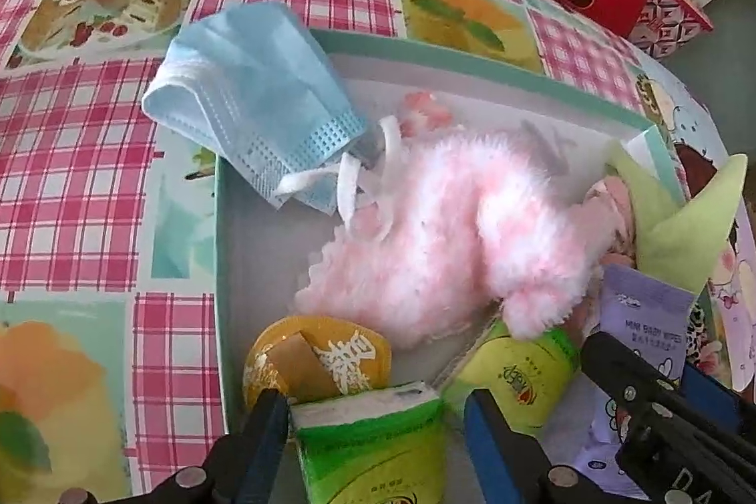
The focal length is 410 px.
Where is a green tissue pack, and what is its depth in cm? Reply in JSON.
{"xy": [378, 476], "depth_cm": 11.7}
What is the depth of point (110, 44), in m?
0.159
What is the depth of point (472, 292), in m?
0.149
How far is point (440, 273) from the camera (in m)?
0.141
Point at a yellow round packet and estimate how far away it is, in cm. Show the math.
Pixel: (308, 362)
Edges: (245, 363), (391, 352)
Span in the image = sqrt((391 - 245)^2 + (363 - 352)^2) = 146 px
Real span ≈ 4.9 cm
Depth = focal length * real span / span in the image = 410 * 4.9 / 146 = 13.8 cm
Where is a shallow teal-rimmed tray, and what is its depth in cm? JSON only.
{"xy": [494, 66], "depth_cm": 19.4}
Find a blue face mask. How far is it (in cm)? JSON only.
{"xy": [254, 96], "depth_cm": 13.2}
